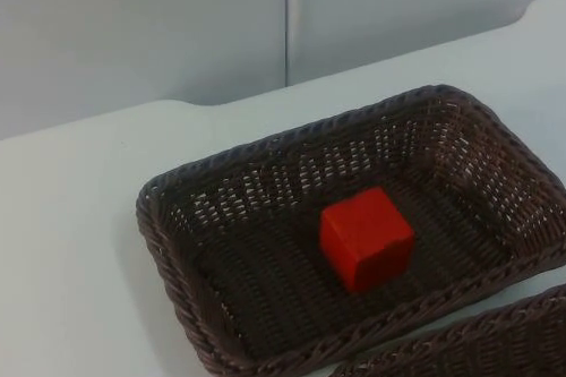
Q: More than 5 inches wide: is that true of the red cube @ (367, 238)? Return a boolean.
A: False
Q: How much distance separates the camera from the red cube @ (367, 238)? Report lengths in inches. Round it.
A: 19 inches.
